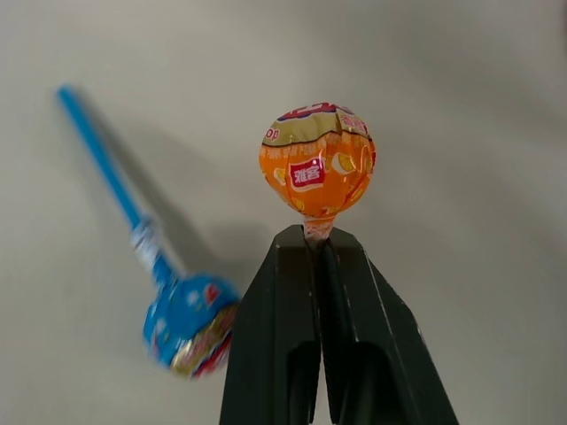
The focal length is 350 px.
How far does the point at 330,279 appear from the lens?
7.4 cm

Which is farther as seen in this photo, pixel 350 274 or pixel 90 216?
pixel 90 216

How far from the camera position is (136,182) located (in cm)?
11.8

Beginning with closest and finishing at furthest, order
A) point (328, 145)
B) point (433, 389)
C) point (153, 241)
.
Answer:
point (433, 389) → point (328, 145) → point (153, 241)

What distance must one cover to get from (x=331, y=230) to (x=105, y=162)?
0.08 meters

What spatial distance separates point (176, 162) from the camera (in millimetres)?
123

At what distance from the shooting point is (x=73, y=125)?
0.384ft

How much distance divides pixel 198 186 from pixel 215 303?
0.147 feet

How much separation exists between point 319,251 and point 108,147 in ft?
0.27

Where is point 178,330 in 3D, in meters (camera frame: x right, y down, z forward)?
(-0.028, 0.031, 0.093)

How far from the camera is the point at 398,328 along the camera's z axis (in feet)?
0.21

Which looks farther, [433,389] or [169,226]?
[169,226]

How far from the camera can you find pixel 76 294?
106 mm

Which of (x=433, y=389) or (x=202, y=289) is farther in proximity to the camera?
(x=202, y=289)

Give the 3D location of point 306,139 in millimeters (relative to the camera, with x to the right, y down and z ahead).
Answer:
(5, -17, 79)

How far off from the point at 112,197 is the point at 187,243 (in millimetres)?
29

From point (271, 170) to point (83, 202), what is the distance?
69 millimetres

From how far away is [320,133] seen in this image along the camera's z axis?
7.8cm

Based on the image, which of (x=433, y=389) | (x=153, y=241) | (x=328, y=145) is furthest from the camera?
(x=153, y=241)

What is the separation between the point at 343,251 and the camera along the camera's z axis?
81 mm

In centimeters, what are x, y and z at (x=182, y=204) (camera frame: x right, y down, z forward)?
(-3.4, -0.3, 12.0)

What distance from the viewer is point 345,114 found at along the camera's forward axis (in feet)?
0.27
